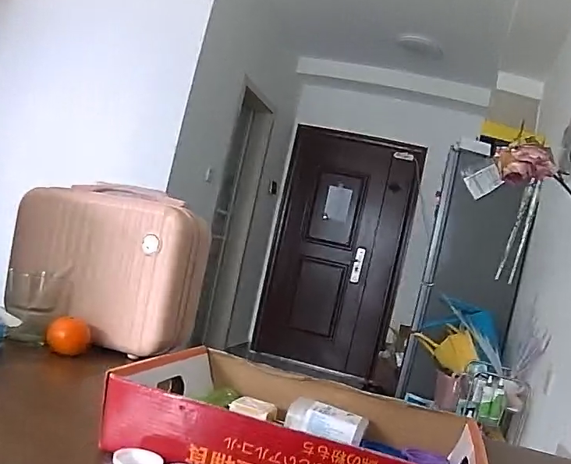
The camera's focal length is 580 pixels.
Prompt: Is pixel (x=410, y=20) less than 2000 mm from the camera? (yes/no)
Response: No.

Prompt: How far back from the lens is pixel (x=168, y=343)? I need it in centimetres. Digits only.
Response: 83

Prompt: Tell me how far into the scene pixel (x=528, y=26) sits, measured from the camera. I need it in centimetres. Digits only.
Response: 305

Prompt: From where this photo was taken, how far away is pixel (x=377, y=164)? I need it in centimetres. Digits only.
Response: 508

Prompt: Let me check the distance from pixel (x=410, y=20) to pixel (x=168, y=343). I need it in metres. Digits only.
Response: 3.44

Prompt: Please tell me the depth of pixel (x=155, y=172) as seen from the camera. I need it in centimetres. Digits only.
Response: 311

